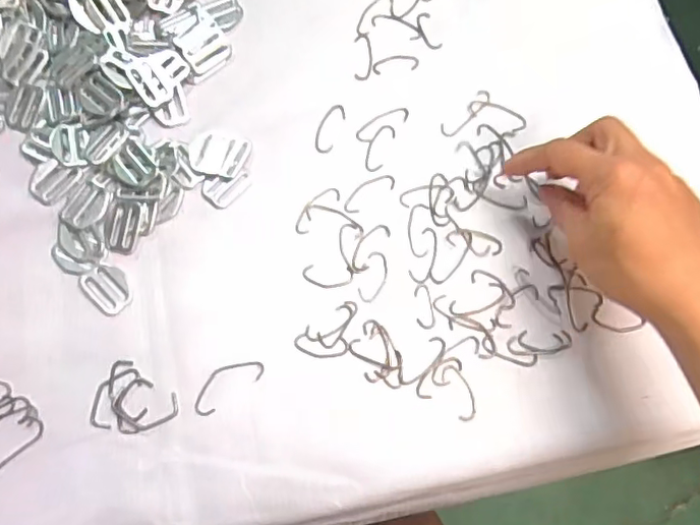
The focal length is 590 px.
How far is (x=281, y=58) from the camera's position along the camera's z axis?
16.41 inches

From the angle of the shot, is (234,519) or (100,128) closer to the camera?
(234,519)

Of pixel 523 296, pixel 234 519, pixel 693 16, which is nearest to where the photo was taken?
pixel 234 519

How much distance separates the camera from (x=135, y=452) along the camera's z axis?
33.9 centimetres

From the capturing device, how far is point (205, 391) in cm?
35.0

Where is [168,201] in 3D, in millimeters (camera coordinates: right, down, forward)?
(-117, -39, 381)

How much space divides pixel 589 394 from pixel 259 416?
0.644 feet

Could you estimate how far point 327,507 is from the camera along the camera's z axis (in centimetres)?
33.5

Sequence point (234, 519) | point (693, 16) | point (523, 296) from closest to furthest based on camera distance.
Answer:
point (234, 519), point (523, 296), point (693, 16)

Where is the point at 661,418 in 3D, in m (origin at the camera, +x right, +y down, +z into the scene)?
(0.182, 0.091, 0.347)

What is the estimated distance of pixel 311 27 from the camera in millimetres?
426

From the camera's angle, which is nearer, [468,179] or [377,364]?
[377,364]

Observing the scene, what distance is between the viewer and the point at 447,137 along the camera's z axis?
0.403 meters

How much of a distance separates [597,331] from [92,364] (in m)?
0.307

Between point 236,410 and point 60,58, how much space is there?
0.266 m

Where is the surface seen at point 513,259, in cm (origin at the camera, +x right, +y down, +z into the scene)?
(10.4, -0.2, 37.8)

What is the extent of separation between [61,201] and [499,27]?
323 mm

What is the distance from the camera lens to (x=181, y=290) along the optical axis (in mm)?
369

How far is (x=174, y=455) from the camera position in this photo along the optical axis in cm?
34.0

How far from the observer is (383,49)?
0.421 meters

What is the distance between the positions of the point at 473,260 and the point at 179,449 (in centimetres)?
21.1

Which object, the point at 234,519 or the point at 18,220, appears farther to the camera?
the point at 18,220

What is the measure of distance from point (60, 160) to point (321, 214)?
0.172 metres
